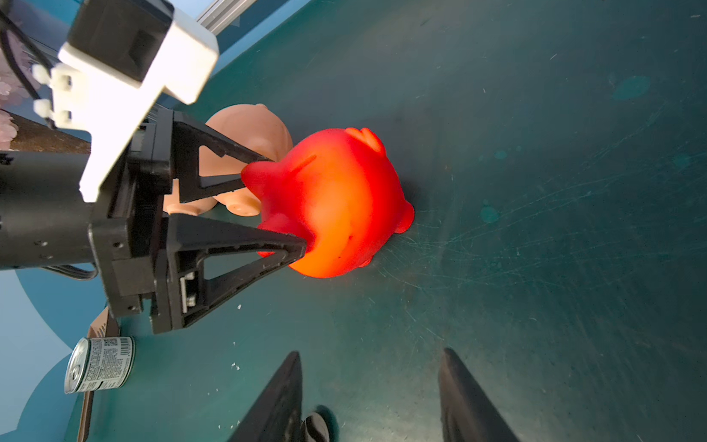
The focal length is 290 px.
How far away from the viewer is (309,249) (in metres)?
0.207

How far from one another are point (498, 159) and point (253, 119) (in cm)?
24.8

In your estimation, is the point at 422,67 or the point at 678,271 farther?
the point at 422,67

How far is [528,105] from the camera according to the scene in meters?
0.220

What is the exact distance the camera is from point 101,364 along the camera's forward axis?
47.7 cm

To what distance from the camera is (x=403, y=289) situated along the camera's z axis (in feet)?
0.801

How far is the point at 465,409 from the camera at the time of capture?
0.072 meters

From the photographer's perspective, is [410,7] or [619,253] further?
[410,7]

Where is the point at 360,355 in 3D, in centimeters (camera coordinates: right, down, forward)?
(0.7, 10.7, 25.3)

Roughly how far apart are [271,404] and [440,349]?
16.9 centimetres

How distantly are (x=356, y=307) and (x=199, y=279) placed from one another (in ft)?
0.453

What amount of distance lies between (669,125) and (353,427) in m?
0.294

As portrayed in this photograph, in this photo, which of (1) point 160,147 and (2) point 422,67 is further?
(2) point 422,67

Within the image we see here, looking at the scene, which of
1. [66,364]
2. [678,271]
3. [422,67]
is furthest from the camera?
[66,364]

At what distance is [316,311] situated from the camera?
29.5 cm

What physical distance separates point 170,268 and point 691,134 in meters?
0.303

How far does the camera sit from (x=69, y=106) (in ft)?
0.448

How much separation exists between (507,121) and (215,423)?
418 millimetres

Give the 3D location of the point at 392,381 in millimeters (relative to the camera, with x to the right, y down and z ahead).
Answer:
(31, 117, 230)

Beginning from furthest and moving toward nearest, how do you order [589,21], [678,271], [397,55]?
[397,55], [589,21], [678,271]

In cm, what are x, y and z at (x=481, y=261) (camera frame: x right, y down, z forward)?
(9.6, 2.8, 21.2)

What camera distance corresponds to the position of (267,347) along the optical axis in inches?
12.67

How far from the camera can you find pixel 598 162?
0.603ft
